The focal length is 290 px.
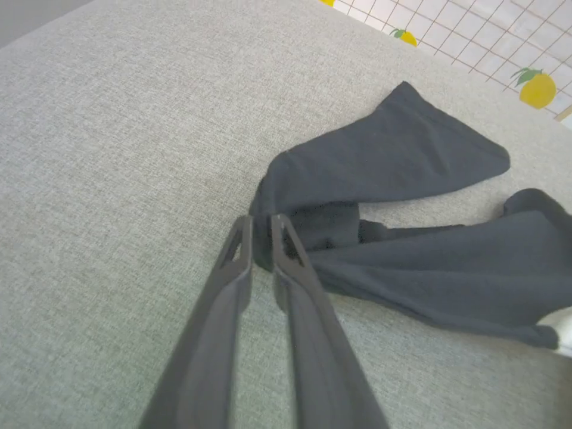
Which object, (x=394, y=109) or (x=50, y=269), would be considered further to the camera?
(x=394, y=109)

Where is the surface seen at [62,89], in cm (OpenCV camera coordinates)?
(-14.3, -8.1, 16.9)

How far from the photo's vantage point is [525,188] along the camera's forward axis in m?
0.244

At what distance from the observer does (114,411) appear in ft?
0.357

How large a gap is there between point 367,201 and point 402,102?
0.107 m

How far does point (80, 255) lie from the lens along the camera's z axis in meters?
0.129

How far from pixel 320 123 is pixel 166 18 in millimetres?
162

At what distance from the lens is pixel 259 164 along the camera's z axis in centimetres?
18.3

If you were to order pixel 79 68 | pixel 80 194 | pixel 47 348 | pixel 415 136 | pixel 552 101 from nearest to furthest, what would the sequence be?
pixel 47 348, pixel 80 194, pixel 79 68, pixel 415 136, pixel 552 101

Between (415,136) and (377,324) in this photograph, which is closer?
(377,324)

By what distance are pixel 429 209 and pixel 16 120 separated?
262 mm

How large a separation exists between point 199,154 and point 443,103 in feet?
0.732

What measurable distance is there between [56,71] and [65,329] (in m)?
0.168

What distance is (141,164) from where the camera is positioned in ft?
0.526

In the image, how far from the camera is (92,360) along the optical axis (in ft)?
0.371

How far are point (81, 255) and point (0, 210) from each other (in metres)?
0.048

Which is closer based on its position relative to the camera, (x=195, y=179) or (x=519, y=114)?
(x=195, y=179)

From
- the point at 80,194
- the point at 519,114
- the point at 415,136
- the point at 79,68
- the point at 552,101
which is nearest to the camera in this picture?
the point at 80,194

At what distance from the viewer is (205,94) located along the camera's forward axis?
0.199 meters

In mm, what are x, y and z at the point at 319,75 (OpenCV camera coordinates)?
(27, -114, 243)

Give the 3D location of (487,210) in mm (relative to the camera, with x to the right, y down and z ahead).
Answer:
(139, -3, 219)

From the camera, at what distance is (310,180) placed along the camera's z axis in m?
0.182

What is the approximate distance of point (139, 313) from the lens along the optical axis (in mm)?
126
